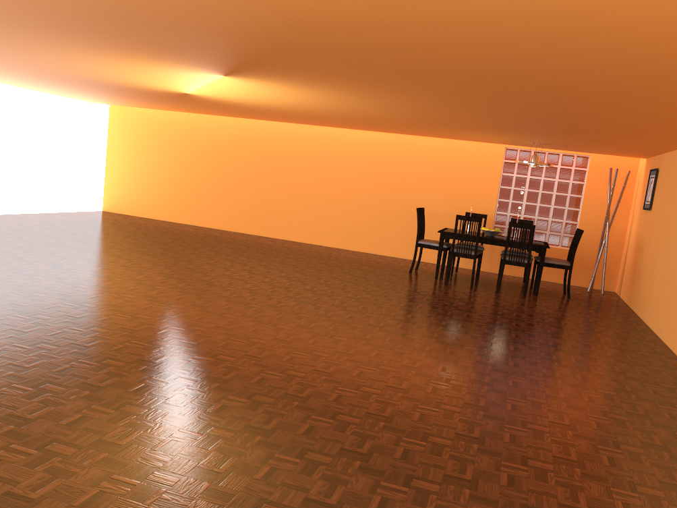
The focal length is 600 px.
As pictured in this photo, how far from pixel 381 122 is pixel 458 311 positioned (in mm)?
2437

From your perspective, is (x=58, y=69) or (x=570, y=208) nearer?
(x=58, y=69)

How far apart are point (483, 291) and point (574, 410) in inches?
138

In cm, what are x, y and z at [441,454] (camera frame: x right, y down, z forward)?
(43, 83, 248)

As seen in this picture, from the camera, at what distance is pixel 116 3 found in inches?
104

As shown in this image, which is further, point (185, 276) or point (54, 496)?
point (185, 276)

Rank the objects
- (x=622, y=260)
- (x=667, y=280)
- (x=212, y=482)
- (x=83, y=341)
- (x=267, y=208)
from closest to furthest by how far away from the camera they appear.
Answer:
(x=212, y=482) < (x=83, y=341) < (x=667, y=280) < (x=622, y=260) < (x=267, y=208)

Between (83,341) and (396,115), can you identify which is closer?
(83,341)

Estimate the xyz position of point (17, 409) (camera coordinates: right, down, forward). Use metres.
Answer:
(-1.30, 0.63, 2.42)

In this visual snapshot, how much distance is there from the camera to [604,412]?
322cm

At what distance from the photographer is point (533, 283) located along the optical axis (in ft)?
23.6

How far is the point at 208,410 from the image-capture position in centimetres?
264

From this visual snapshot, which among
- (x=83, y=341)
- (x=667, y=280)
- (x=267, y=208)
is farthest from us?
(x=267, y=208)

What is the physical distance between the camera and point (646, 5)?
5.97 feet

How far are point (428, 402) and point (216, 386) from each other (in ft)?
3.51

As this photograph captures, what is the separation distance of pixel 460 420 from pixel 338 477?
889 millimetres

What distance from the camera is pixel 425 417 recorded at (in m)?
2.85

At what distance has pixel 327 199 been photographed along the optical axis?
885 cm

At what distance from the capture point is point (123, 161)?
9.81 meters

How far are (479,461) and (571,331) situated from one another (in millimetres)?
3029

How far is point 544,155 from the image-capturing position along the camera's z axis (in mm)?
7932

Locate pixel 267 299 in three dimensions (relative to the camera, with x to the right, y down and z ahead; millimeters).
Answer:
(-586, 378, 4931)

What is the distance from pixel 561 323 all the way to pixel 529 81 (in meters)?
2.85
